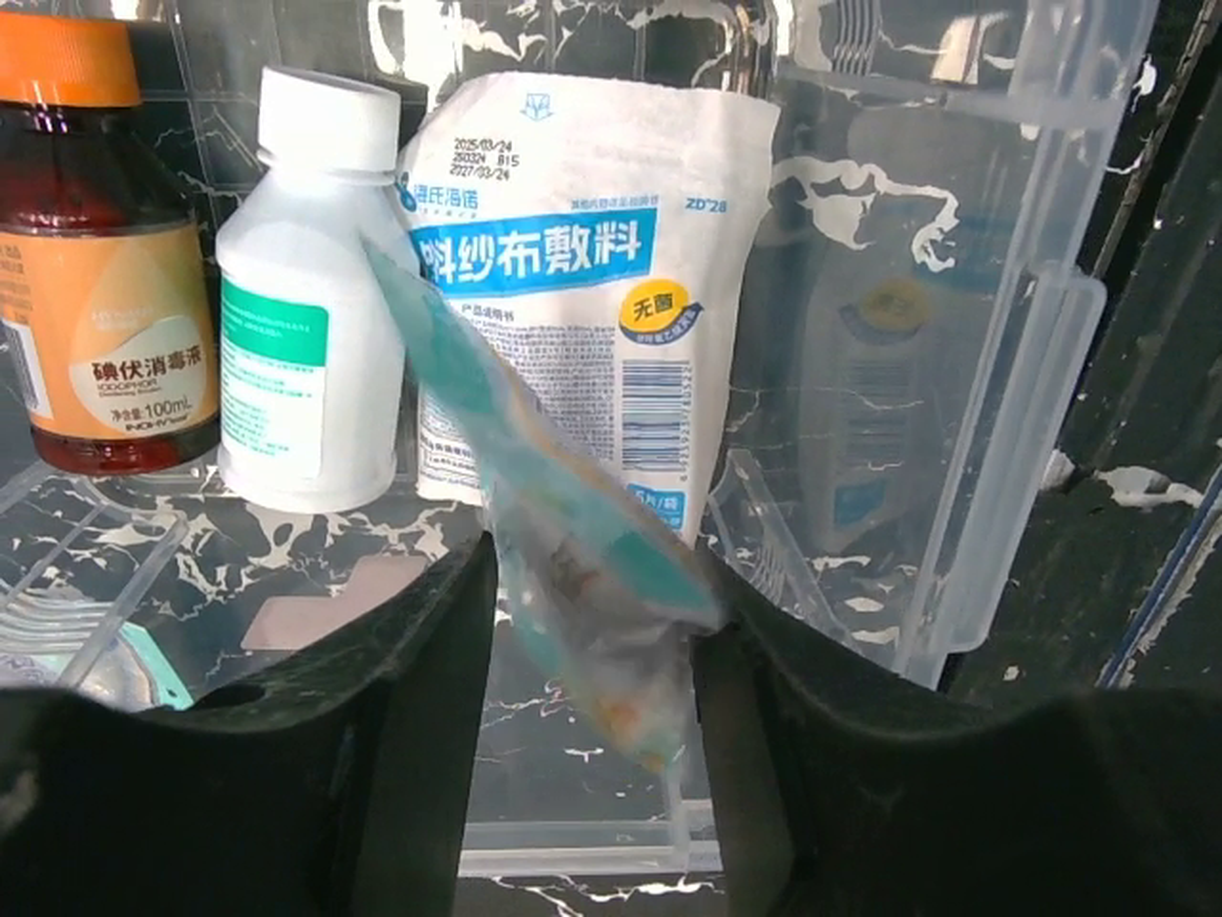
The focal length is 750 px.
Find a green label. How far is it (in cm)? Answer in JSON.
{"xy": [277, 329], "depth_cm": 16.5}
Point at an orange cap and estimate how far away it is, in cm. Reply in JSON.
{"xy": [58, 62], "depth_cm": 14.8}
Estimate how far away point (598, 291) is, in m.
0.168
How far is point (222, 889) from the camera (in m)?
0.052
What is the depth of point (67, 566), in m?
0.249
